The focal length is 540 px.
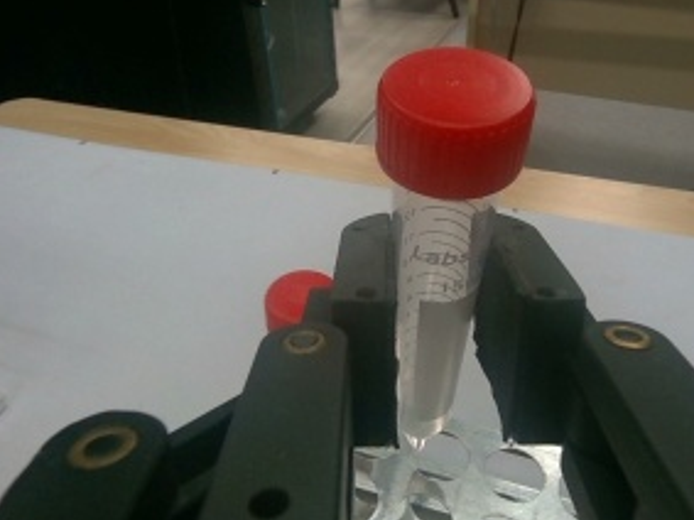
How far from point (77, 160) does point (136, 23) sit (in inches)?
40.47

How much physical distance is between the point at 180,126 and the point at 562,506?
1.796 ft

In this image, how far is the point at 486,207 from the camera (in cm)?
7.2

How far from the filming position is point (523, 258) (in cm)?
8.1

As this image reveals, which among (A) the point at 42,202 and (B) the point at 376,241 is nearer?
(B) the point at 376,241

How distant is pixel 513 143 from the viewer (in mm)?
62

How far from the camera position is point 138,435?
58mm

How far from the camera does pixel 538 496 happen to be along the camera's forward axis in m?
0.154

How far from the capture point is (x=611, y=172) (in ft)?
5.783

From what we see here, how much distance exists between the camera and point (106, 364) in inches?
12.11

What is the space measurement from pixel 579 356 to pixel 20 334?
0.342 metres

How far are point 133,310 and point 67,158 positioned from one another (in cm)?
23.4

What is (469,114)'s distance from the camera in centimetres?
6.0

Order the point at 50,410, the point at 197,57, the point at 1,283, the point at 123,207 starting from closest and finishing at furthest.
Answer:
1. the point at 50,410
2. the point at 1,283
3. the point at 123,207
4. the point at 197,57

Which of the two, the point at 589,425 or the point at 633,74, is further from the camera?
the point at 633,74

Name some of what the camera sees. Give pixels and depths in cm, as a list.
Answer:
- metal rack [464, 511]: 15.2 cm
- red cap [454, 118]: 5.9 cm

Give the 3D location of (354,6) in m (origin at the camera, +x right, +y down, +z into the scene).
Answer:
(0.056, -1.659, 3.498)

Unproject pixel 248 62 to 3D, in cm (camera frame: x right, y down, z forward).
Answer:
(-27.3, -56.0, 154.5)
